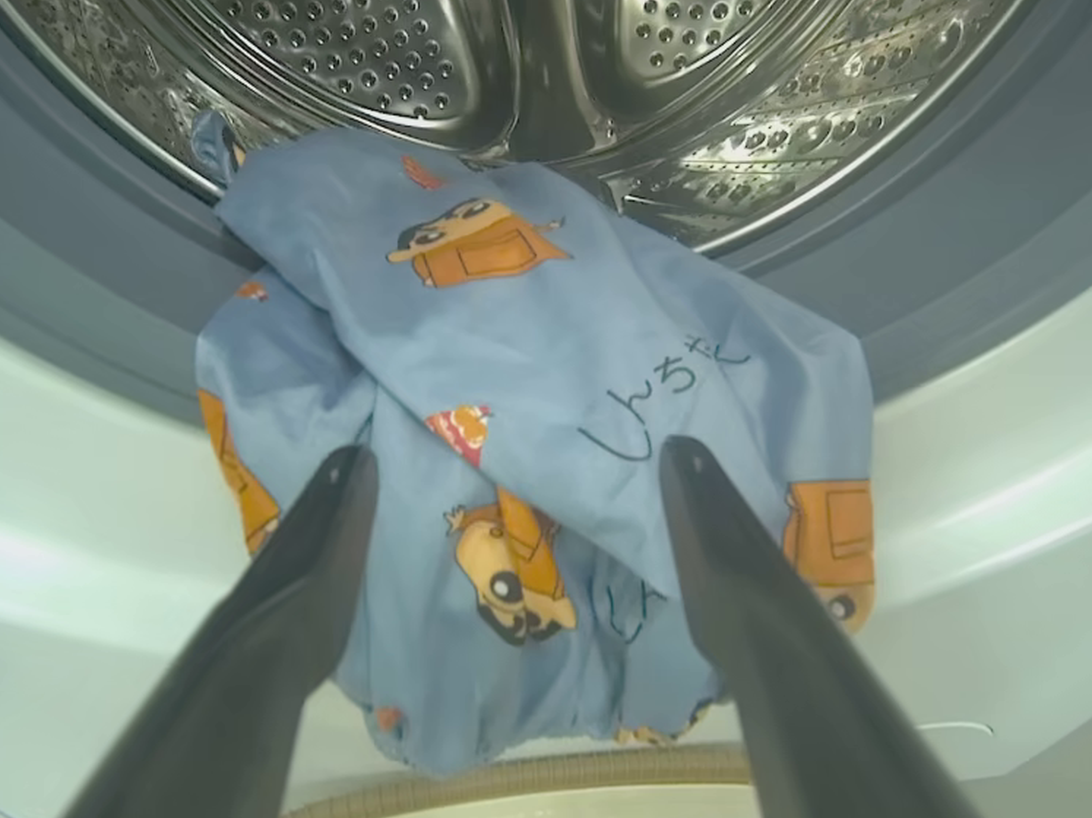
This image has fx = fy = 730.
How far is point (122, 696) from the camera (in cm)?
22.6
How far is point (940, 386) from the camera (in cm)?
18.6
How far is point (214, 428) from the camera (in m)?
0.162
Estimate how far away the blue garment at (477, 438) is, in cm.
16.6
